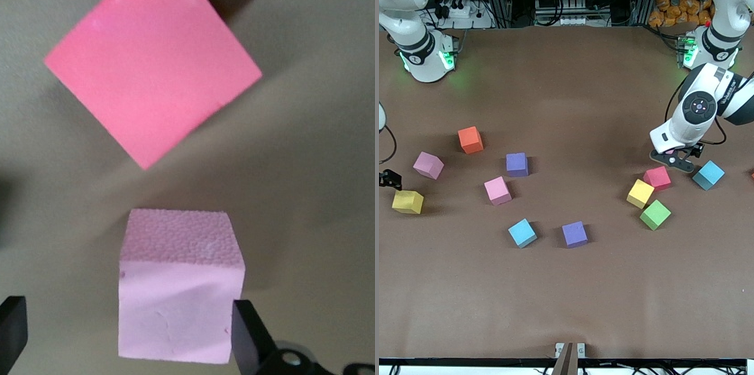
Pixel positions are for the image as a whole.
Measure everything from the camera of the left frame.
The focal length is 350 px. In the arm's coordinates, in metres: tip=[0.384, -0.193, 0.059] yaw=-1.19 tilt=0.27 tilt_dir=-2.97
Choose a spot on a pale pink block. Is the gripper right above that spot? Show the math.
Pale pink block: pixel (176, 299)
Spot straight below the gripper: (131, 303)
Error right in the image ≈ 0.022 m
Error up in the image ≈ 0.002 m
Image right, in the arm's axes = (cos(yaw), sin(yaw)) = (cos(-1.19), sin(-1.19)) = (0.372, -0.928)
Image up, in the arm's axes = (-sin(yaw), cos(yaw)) = (0.928, 0.372)
Move = error right × image right + error up × image up = 0.022 × (0.372, -0.928) + 0.002 × (0.928, 0.372) = (0.010, -0.020) m
Target = tip + move = (0.384, -0.193) + (0.010, -0.020) = (0.394, -0.213) m
Length of the move = √(0.010² + (-0.020)²) = 0.022 m
Lined up (within 0.02 m)? 0.022 ≥ 0.02, so no
